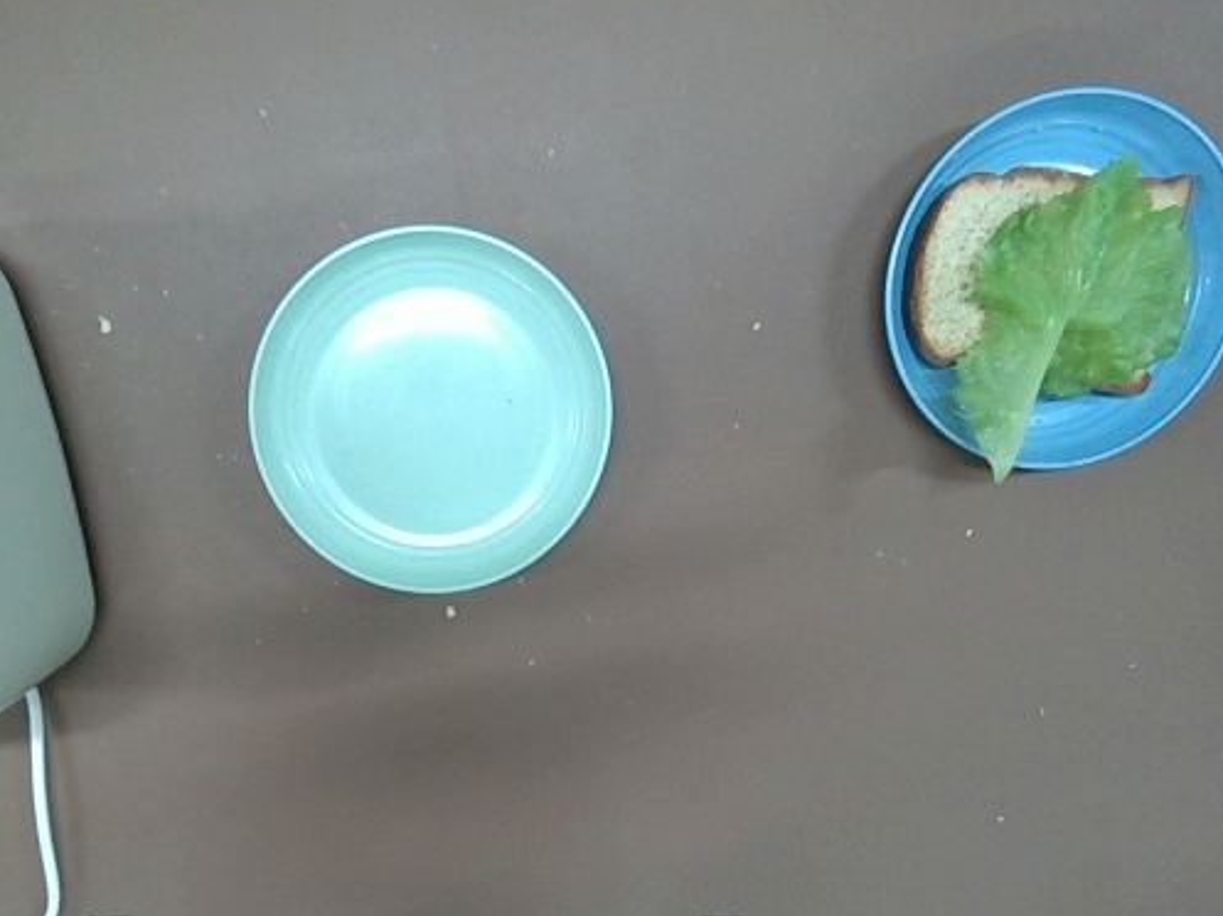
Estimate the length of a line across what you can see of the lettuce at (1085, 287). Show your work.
Physical span ≈ 14.5 cm
Opposite edges: (956, 385), (1183, 215)
Apparent span = √((1183 − 956)² + (385 − 215)²) = 284 px
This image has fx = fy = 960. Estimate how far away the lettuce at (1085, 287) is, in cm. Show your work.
Distance = focal length × physical span ÷ apparent span = 960 × 14.5 ÷ 284 = 49.0 cm
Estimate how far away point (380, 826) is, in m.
0.602
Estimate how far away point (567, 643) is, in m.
0.577
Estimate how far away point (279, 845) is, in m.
0.604
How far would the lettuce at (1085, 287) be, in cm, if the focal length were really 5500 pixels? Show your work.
Distance = focal length × physical span ÷ apparent span = 5500 × 14.5 ÷ 284 = 280.8 cm
